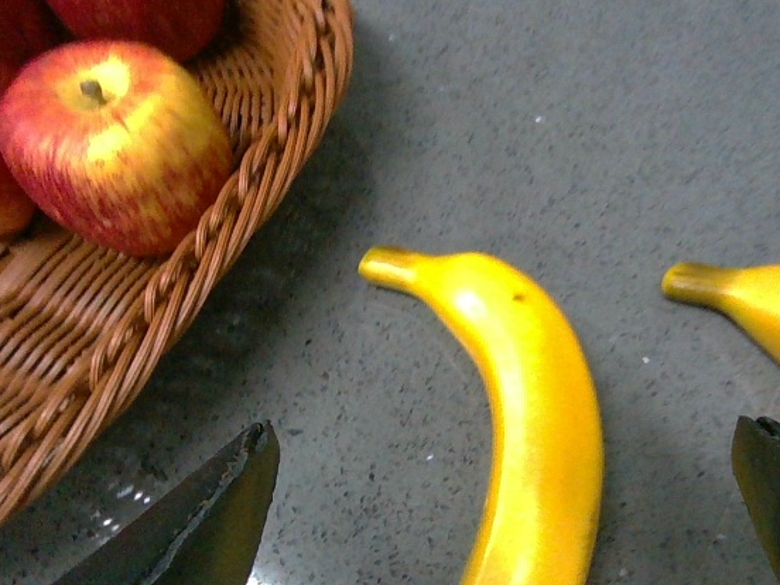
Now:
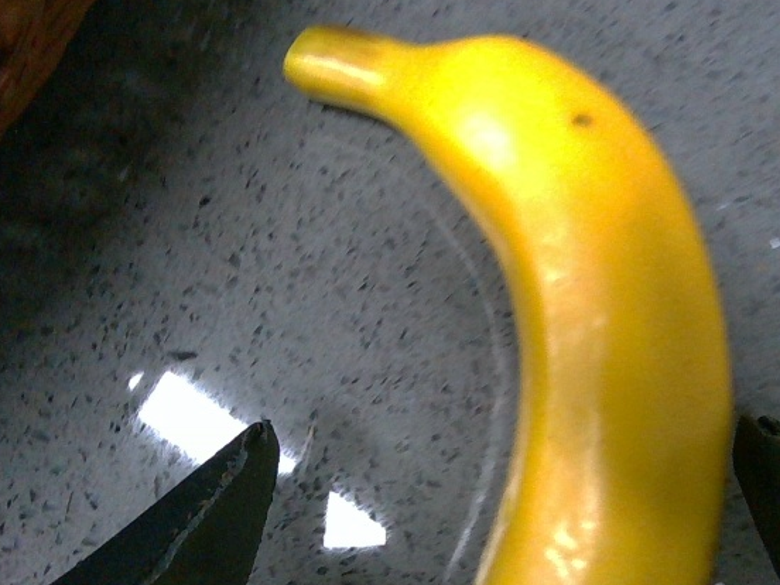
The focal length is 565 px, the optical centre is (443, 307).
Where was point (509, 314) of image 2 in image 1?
[487, 405]
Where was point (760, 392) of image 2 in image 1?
[642, 449]
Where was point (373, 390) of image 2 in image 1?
[408, 451]
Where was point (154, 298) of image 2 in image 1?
[278, 398]
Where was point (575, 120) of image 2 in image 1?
[515, 297]
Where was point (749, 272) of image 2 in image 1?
[631, 377]
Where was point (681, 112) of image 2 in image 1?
[586, 285]
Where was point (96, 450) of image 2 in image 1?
hidden
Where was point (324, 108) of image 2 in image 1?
[377, 287]
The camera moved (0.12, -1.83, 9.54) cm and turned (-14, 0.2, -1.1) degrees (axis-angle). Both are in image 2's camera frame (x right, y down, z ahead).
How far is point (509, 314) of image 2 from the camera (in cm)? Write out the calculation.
Match in image 1: (487, 405)
Lens distortion: small
Corrected for the turn = (487, 405) rotated by (14, -0.2, 1.1) degrees = (484, 267)
Parallax in y = 267 − 314 = -47 px
Pixels from centre = 267 − 307 = -40 px
Depth = (focal length × move down − pixels from centre × move ahead) / parallax = (565 × (-1.83) − (-40) × 9.54) / (-47) = (-1033.95 − (-381.6)) / (-47) = -652.35 / (-47) = 13.9 cm
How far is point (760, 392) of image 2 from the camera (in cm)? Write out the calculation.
Match in image 1: (642, 449)
Lens distortion: small
Corrected for the turn = (642, 449) rotated by (14, -0.2, 1.1) degrees = (632, 312)
Parallax in x = 632 − 760 = -128 px
Pixels from centre = 632 − 443 = 189 px
Depth = (focal length × move right − pixels from centre × move ahead) / parallax = (565 × 0.12 − 189 × 9.54) / (-128) = (67.8 − 1803.06) / (-128) = -1735.26 / (-128) = 13.6 cm
